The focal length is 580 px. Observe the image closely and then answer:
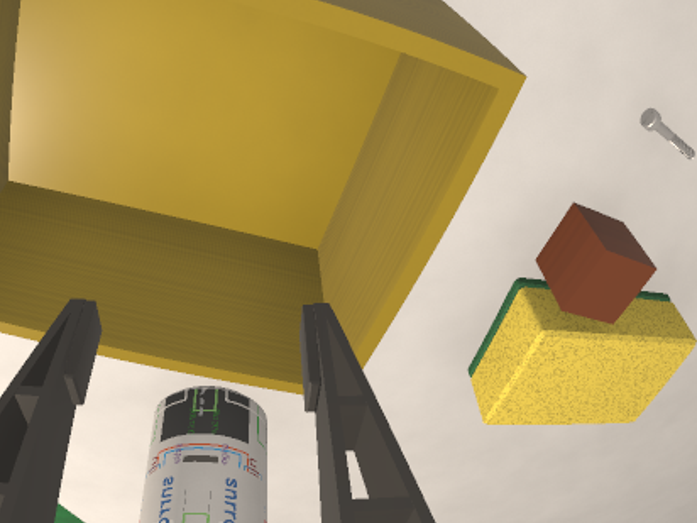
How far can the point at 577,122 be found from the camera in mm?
228

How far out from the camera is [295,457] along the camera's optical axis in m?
0.360

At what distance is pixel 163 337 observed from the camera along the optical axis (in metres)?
0.179

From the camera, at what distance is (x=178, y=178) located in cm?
21.9

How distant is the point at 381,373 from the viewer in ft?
1.027

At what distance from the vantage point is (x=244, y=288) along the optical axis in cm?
21.3

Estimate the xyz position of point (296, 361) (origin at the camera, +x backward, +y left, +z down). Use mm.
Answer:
(-195, 17, 34)

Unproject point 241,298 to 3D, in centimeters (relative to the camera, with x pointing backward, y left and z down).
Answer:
(-20.8, 3.9, 1.4)

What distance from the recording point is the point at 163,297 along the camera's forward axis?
193 millimetres

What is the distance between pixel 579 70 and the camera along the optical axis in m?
0.213

